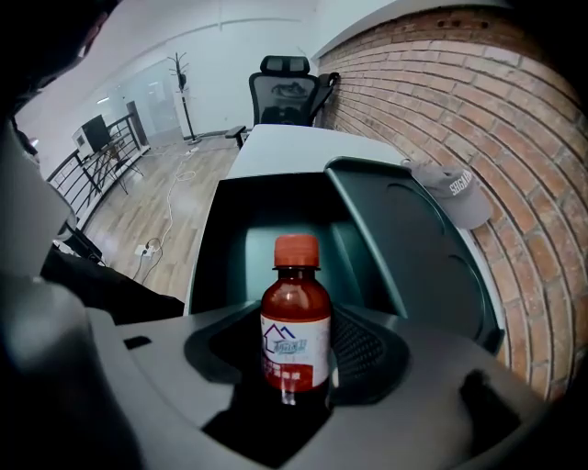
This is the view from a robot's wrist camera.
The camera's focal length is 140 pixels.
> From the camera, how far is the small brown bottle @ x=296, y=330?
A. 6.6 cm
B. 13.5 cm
A
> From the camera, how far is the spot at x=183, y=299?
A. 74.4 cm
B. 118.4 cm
A
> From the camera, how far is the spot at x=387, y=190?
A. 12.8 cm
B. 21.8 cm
A
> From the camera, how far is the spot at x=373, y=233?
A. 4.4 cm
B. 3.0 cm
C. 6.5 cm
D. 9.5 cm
D
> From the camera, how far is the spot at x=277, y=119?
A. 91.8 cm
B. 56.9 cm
A
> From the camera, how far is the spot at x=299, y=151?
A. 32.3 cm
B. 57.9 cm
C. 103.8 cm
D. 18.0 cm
A
